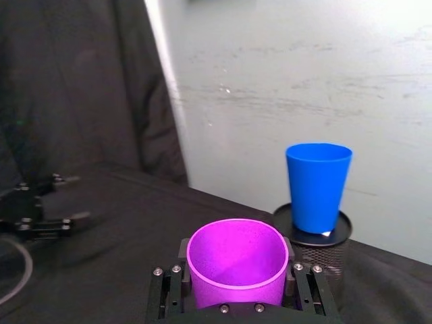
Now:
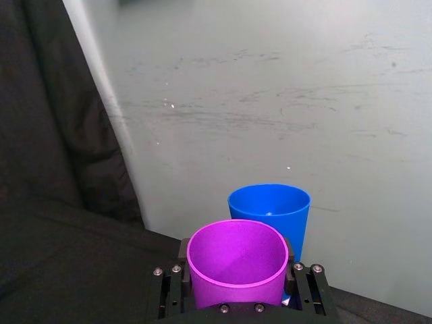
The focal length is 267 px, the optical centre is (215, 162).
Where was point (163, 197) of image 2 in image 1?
[210, 175]
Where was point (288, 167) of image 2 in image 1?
hidden
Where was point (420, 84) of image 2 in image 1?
out of view
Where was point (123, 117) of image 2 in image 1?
[180, 99]
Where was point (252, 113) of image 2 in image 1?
[302, 99]
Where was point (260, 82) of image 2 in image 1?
[312, 70]
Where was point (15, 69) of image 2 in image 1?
[101, 53]
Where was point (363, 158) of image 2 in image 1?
[406, 145]
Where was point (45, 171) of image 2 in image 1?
[116, 141]
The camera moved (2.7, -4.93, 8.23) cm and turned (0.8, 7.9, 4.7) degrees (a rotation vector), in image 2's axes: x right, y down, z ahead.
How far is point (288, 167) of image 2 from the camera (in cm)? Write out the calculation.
In image 1: hidden, so can't triangulate
Depth ~ 60.2 cm
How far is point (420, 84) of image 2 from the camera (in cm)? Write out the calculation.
In image 1: out of view, so can't triangulate
Depth ~ 42.2 cm
